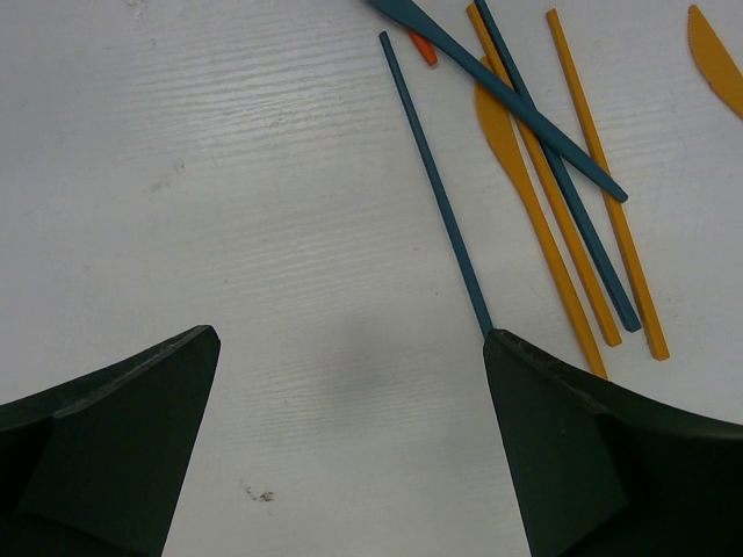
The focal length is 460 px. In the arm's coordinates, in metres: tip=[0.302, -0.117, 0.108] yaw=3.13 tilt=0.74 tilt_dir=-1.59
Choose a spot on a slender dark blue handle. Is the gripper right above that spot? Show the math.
Slender dark blue handle: at (453, 229)
Where the gripper would land: (354, 292)
Offset right in the picture: about 0.050 m
Offset up in the picture: about 0.034 m
Picture right, in the arm's axes = (cos(yaw), sin(yaw)) = (cos(3.13), sin(3.13)) = (-1.000, 0.012)
Picture up, in the arm's axes = (-sin(yaw), cos(yaw)) = (-0.012, -1.000)
Move = offset right * picture right + offset up * picture up = 0.050 * (-1.000, 0.012) + 0.034 * (-0.012, -1.000) = (-0.050, -0.033) m
New position = tip + move = (0.302, -0.117) + (-0.050, -0.033) = (0.252, -0.150) m
Length of the move = sqrt((-0.050)^2 + (-0.033)^2) = 0.060 m
Lined up (within 0.02 m)? 0.060 >= 0.02, so no
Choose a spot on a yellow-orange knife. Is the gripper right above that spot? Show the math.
Yellow-orange knife: at (654, 331)
Where the gripper would land: (354, 292)
Offset right in the picture: about 0.159 m
Offset up in the picture: about -0.019 m
Picture right, in the arm's axes = (cos(yaw), sin(yaw)) = (cos(3.13), sin(3.13)) = (-1.000, 0.012)
Picture up, in the arm's axes = (-sin(yaw), cos(yaw)) = (-0.012, -1.000)
Move = offset right * picture right + offset up * picture up = 0.159 * (-1.000, 0.012) + (-0.019) * (-0.012, -1.000) = (-0.159, 0.021) m
New position = tip + move = (0.302, -0.117) + (-0.159, 0.021) = (0.143, -0.096) m
Length of the move = sqrt((-0.159)^2 + 0.021^2) = 0.160 m
Lined up (within 0.02 m)? 0.160 >= 0.02, so no
